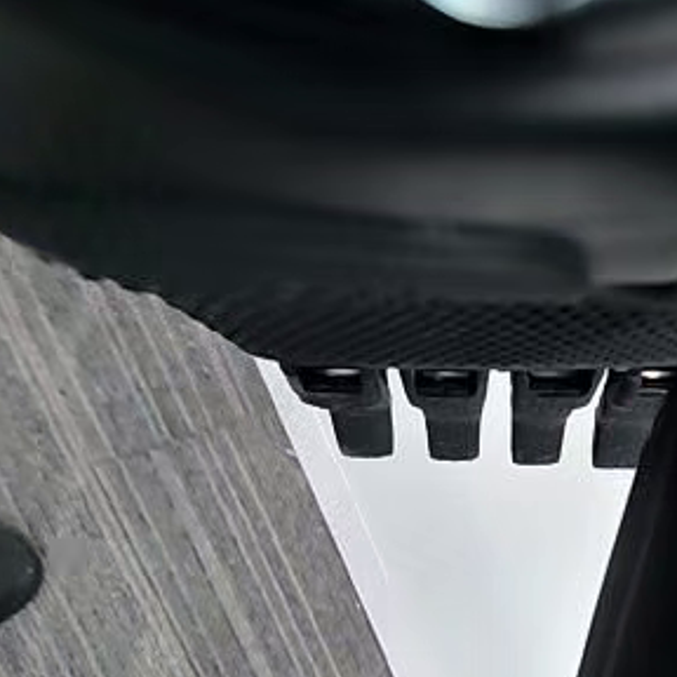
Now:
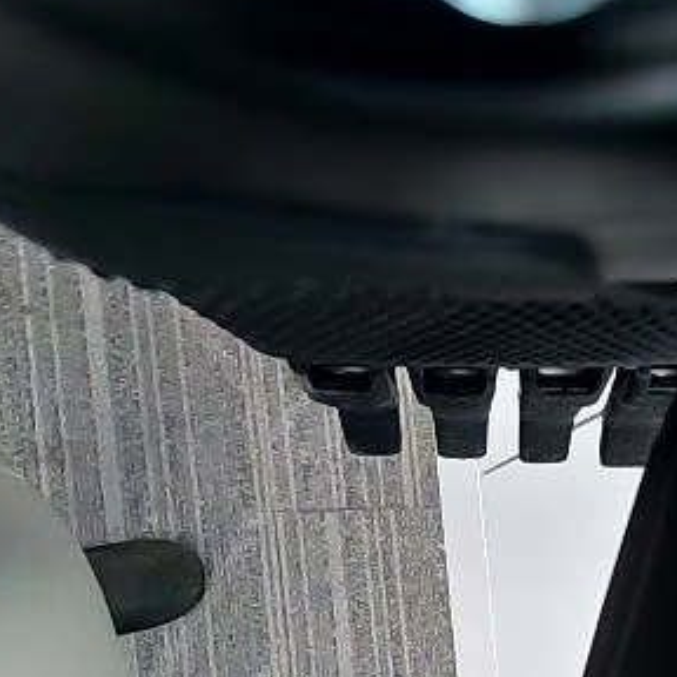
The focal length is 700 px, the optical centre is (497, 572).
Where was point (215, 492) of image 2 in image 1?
[15, 464]
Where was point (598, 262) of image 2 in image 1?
on the gripper
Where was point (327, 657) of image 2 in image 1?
[208, 600]
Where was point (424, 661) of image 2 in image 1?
[315, 576]
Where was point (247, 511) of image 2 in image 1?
[61, 475]
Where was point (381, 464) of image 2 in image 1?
[198, 381]
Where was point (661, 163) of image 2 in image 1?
on the gripper
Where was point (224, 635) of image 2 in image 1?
[87, 612]
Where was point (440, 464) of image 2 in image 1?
[263, 364]
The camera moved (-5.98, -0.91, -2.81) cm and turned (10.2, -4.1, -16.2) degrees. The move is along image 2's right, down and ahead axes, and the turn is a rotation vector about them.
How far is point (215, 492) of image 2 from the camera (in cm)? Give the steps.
Match in image 1: (15, 464)
Lens distortion: small
Corrected for the turn = (15, 464) rotated by (-10.2, 4.1, 16.2) degrees = (125, 476)
Parallax in x = 125 - 215 = -90 px
Pixels from centre = 125 - 497 = -372 px
Depth = (focal length * move right - pixels from centre * move ahead) / parallax = (700 * (-5.98) - (-372) * (-2.81)) / (-90) = (-4186 - 1045.32) / (-90) = -5231.32 / (-90) = 58.1 cm
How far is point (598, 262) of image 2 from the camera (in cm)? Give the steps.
Match in image 1: it moves with the camera, so can't triangulate
Estimated depth: about 5.3 cm
